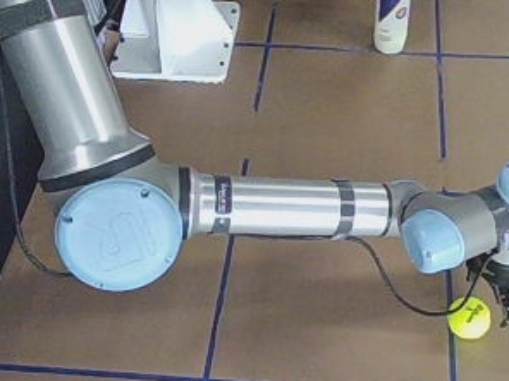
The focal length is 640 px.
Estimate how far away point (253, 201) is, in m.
0.802
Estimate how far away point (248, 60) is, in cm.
145.4
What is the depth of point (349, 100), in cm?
138.3
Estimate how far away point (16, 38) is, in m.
0.575
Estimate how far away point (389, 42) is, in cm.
143.4
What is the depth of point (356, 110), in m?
1.362
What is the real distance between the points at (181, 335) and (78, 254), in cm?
50.0
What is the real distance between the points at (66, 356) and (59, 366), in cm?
2.0
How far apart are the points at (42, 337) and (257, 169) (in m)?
0.492
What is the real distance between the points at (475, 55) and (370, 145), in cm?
37.0
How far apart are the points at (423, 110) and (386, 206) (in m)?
0.565
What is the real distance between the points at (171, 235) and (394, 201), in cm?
34.3
